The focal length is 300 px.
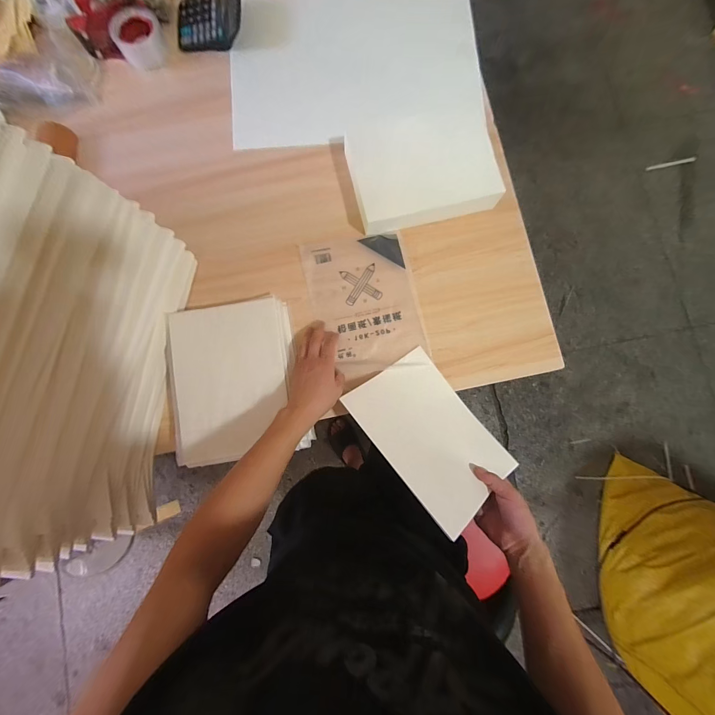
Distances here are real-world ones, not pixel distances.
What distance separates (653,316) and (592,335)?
29.1 cm

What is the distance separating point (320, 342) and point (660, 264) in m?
1.81

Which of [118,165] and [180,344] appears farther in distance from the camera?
[118,165]

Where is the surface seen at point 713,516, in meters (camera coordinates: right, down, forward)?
(1.284, 0.572, 1.093)

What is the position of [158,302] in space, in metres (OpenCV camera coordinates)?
(-0.337, -0.094, 0.513)

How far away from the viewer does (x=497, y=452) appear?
50.8cm

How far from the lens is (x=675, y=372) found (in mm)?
1367

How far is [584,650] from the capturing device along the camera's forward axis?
1.177 feet

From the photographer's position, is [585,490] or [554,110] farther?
[554,110]

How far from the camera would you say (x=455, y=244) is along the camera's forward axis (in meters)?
0.60

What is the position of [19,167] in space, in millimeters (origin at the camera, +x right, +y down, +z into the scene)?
(-366, -206, 329)

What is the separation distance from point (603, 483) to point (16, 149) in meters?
1.89

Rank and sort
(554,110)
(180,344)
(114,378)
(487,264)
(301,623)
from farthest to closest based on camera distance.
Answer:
(554,110)
(487,264)
(180,344)
(114,378)
(301,623)

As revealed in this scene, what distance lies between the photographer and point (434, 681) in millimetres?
232

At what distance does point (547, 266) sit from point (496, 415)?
746 millimetres

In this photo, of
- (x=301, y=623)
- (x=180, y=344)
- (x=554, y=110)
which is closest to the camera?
(x=301, y=623)

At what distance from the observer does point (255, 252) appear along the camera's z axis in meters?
0.62

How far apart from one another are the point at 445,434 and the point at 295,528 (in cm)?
31.6

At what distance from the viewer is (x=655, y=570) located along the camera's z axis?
1104 mm

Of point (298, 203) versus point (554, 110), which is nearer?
point (298, 203)

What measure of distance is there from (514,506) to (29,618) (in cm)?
189.3

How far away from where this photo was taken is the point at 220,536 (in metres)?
0.36

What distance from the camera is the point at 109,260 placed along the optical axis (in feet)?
1.41
